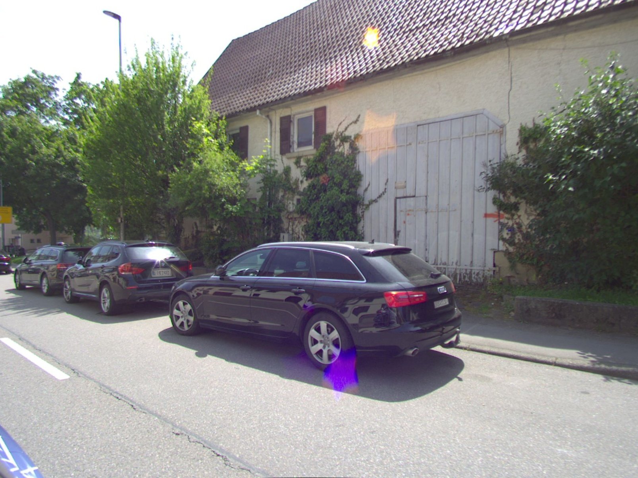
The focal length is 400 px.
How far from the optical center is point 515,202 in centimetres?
827

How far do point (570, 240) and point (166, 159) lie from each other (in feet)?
44.4

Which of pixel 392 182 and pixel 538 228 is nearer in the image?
pixel 538 228

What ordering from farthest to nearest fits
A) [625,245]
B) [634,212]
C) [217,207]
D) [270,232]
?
[270,232]
[217,207]
[625,245]
[634,212]

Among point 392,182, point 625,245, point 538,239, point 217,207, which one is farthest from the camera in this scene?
point 217,207

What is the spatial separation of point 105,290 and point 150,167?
5808 mm

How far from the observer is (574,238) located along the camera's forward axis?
20.8 ft

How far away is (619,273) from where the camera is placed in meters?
6.32

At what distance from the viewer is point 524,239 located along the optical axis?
8.18m

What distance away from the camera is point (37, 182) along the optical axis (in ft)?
92.5

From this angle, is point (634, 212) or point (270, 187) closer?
point (634, 212)

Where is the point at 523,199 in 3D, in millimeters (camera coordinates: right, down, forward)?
(4117, -777, 8092)

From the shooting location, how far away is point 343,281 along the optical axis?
448 cm

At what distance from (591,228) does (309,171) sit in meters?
7.13

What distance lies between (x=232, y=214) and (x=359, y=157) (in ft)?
12.5

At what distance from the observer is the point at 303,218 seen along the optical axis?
1180 cm

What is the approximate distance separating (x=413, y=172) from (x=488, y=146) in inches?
69.6

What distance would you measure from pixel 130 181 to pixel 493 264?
422 inches

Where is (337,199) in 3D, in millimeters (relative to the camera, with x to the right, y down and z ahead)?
(482, -991, 10246)

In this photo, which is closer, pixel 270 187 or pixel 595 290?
pixel 595 290

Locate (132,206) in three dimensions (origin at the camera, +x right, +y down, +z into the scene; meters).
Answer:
(-7.04, -1.21, 14.90)

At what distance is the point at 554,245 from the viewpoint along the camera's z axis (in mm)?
6615

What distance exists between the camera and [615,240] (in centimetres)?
596
